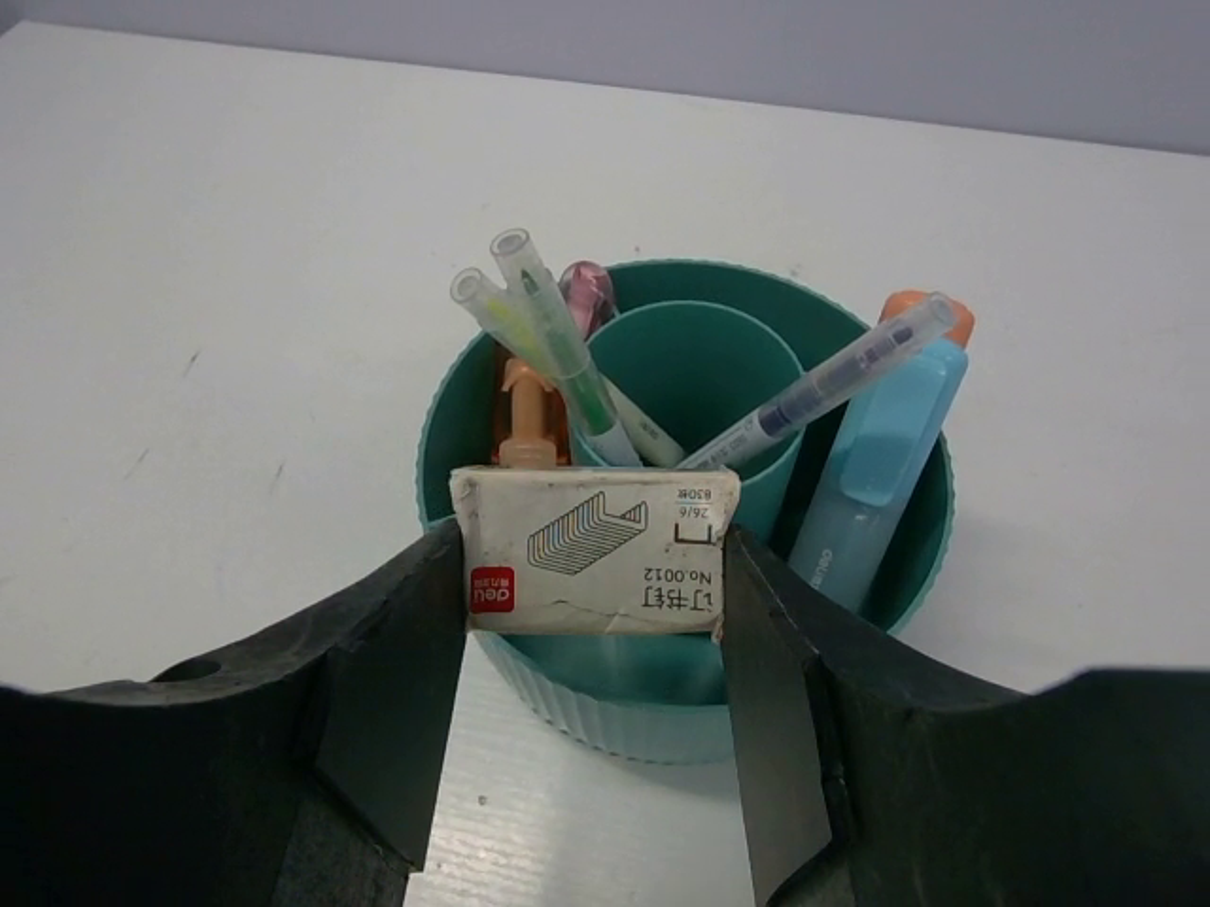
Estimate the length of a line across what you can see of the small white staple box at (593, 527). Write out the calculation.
Actual size ≈ 3.1 cm
Edge pixels: (592, 634), (594, 469)
Size in the image = √((594 − 592)² + (634 − 469)²) = 165 px
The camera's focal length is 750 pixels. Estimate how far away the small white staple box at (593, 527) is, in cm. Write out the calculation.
Depth = focal length × actual size ÷ size in the image = 750 × 3.1 ÷ 165 = 14.1 cm
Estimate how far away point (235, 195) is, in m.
0.42
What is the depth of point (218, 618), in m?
0.28
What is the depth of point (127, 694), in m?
0.06
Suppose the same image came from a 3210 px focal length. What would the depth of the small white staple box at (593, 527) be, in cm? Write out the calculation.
Depth = focal length × actual size ÷ size in the image = 3210 × 3.1 ÷ 165 = 60.3 cm
